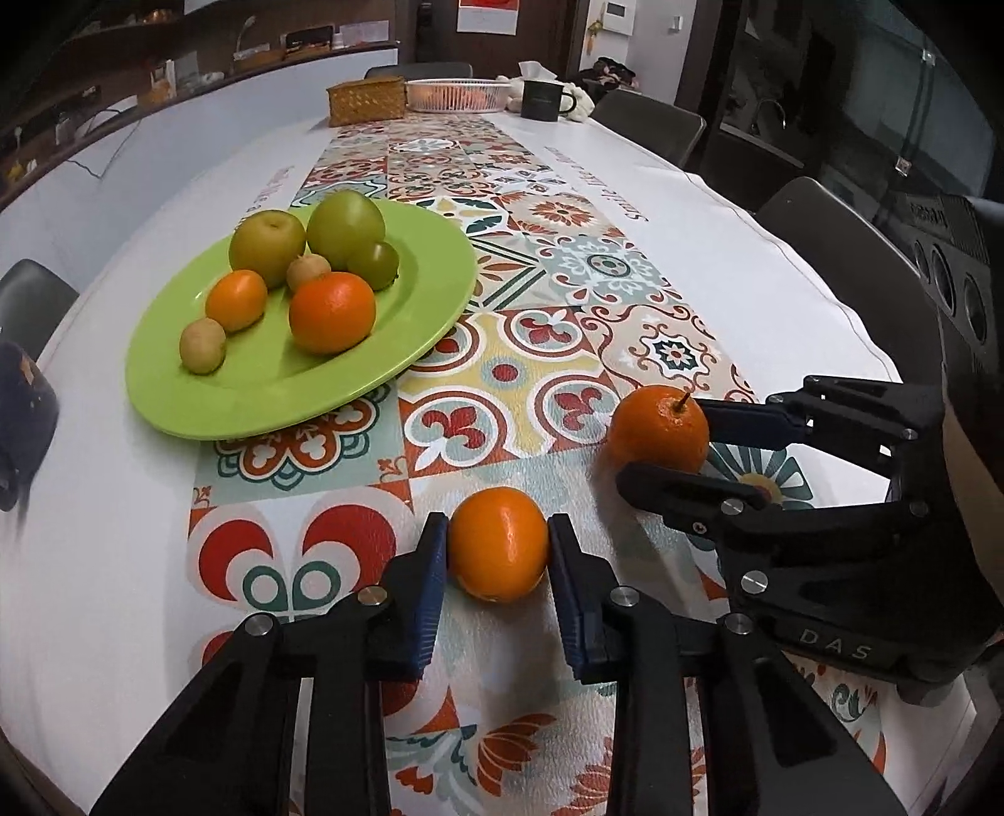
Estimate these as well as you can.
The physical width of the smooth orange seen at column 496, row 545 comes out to 3 cm.
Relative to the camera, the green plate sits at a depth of 15 cm.
